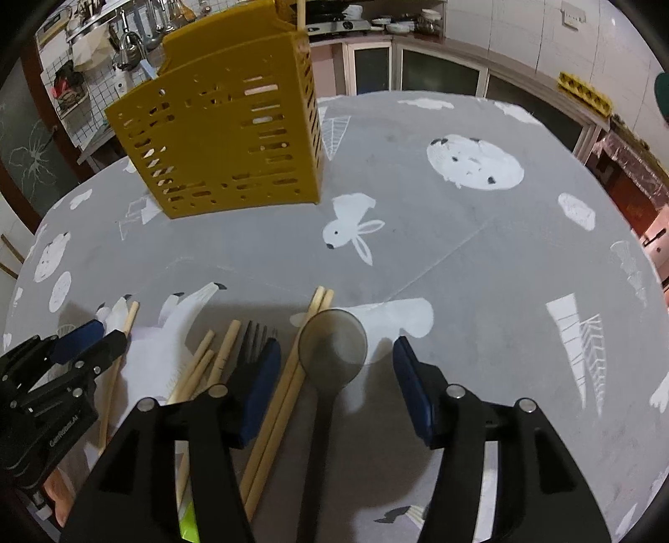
need distance the spot at pixel column 419, row 86 to the spot at pixel column 223, row 97
Report lengths in mm. Leave out the unit.
1379
Is the spot at pixel column 419, row 86 or the spot at pixel column 225, row 298 the nearer one?
spot at pixel column 225, row 298
What depth does the camera see the spot at pixel column 223, row 97 at? Report lengths in mm. Leave out the unit.
119
How far back from the lens is the spot at pixel column 458, row 110? Report lengths in mm. Leave out the unit.
270
Which one is closer up, the spot at pixel column 545, row 365 or the spot at pixel column 246, row 181?
spot at pixel column 545, row 365
How far back from the lens is the spot at pixel column 245, row 78? Report lengths in mm. Leave out the unit.
110
Using depth, how far is the spot at pixel column 246, row 181 from the spot at pixel column 545, row 365? Report lengths in mm. Leave out the unit.
243
